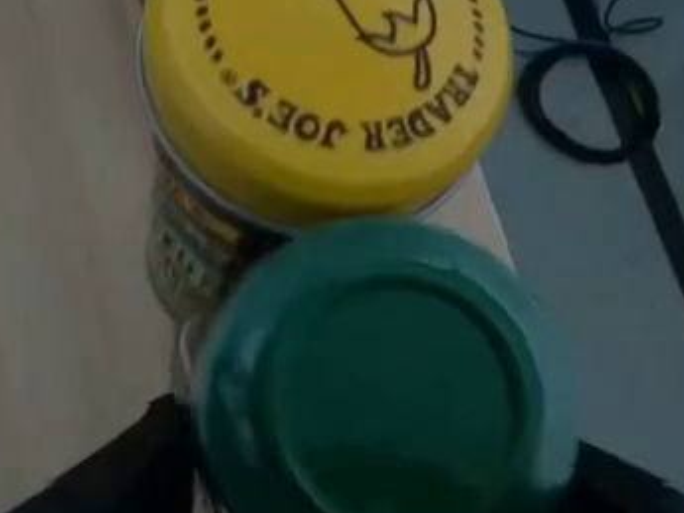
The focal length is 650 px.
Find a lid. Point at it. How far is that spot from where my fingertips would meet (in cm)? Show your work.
Where the fingertips would meet: pixel (338, 431), depth ≈ 10.9 cm
Lid: pixel (330, 62), depth ≈ 7.7 cm
Forward = object depth - fingertip depth = 7.7 - 10.9 = -3.2 cm
Right of the fingertips ≈ -0.4 cm
Down from the fingertips ≈ -4.9 cm
Total distance = √(forward² + right² + down²) = √((-3.2)² + (-0.4)² + (-4.9)²) = 5.9 cm
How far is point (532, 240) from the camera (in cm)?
125.3
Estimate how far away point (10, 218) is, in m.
0.17
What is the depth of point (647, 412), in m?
1.22
